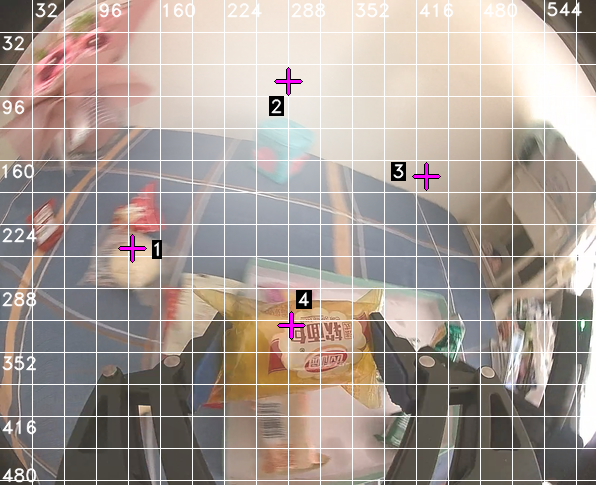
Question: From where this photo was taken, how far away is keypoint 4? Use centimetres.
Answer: ~9.6cm

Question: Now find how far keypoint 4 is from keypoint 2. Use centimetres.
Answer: ~41.2cm

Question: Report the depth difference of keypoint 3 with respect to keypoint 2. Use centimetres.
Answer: ~15.2cm

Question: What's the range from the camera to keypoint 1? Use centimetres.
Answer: ~17.9cm

